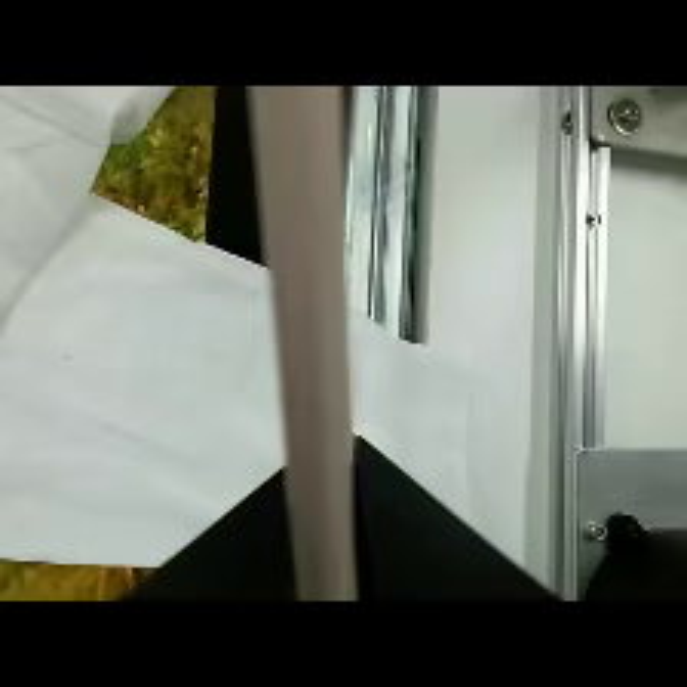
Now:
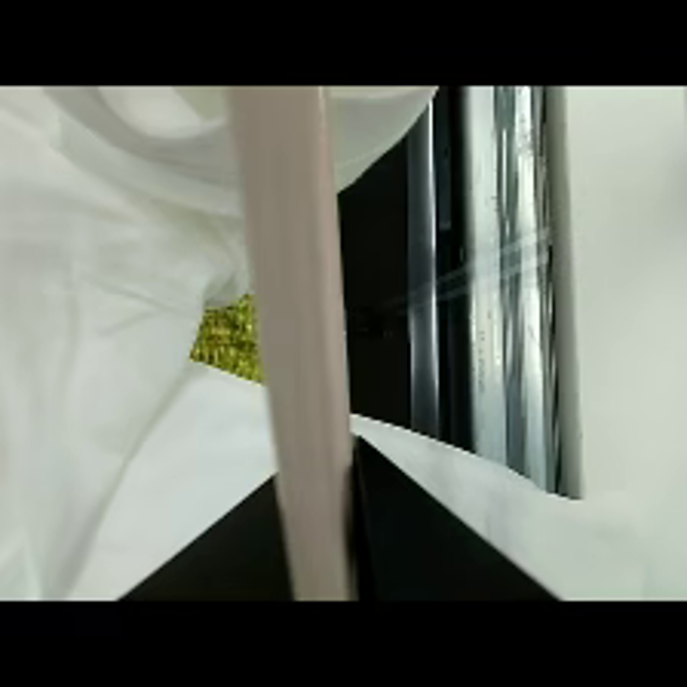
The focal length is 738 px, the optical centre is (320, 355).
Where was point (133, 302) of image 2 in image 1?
[45, 126]
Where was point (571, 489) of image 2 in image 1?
[420, 338]
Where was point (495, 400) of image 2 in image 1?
[361, 257]
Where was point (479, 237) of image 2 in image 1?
[357, 118]
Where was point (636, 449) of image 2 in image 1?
[475, 310]
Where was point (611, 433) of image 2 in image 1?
[456, 295]
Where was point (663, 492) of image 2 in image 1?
[495, 347]
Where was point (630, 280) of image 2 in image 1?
[482, 170]
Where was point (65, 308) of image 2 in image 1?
out of view
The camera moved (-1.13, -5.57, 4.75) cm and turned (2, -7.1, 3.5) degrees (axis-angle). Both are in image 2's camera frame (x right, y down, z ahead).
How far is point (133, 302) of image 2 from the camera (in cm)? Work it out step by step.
In image 1: (45, 126)
Lens distortion: small
With the camera's turn undone = (45, 126) rotated by (-2, 7.1, -3.5) degrees = (135, 176)
Parallax in y = 176 - 302 = -126 px
Pixels from centre = 176 - 355 = -179 px
Depth = (focal length * move down - pixels from centre * move ahead) / parallax = (738 * (-5.57) - (-179) * 4.75) / (-126) = (-4110.66 - (-850.25)) / (-126) = -3260.41 / (-126) = 25.9 cm
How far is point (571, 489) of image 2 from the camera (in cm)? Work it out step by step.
In image 1: (420, 338)
Lens distortion: small
With the camera's turn undone = (420, 338) rotated by (-2, 7.1, -3.5) degrees = (515, 355)
Parallax in y = 355 - 489 = -134 px
Pixels from centre = 355 - 355 = 0 px
Depth = (focal length * move down - pixels from centre * move ahead) / parallax = (738 * (-5.57) - 0 * 4.75) / (-134) = (-4110.66 - 0) / (-134) = -4110.66 / (-134) = 30.7 cm
